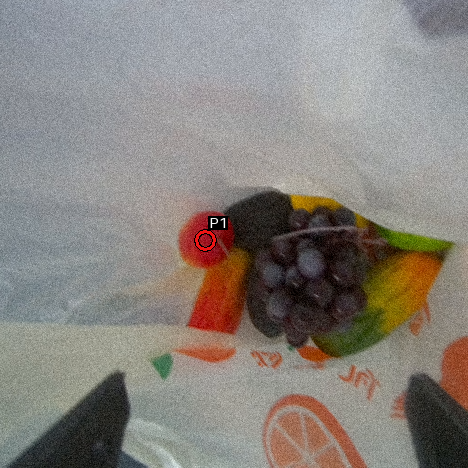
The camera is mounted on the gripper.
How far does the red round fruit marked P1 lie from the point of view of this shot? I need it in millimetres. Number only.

284

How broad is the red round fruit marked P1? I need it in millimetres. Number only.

53

